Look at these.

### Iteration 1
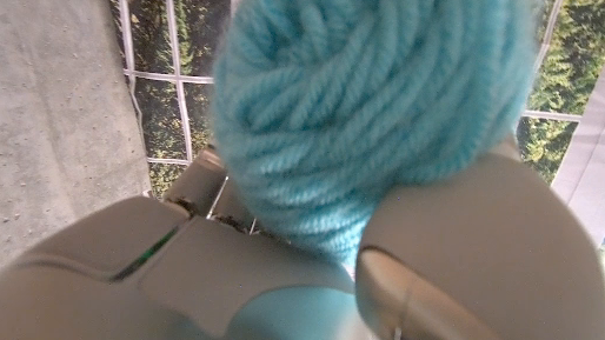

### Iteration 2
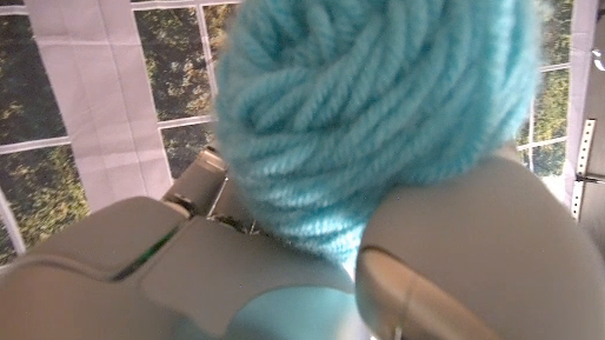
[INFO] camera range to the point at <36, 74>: 0.452 meters
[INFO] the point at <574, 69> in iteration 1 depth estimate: 0.494 meters
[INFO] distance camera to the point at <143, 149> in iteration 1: 0.687 meters
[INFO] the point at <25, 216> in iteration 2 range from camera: 0.482 meters
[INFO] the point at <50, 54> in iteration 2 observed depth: 0.454 meters
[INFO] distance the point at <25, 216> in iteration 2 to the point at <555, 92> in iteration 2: 1.313 meters
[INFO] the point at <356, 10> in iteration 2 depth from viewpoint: 0.062 meters
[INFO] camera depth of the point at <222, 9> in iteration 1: 0.536 meters
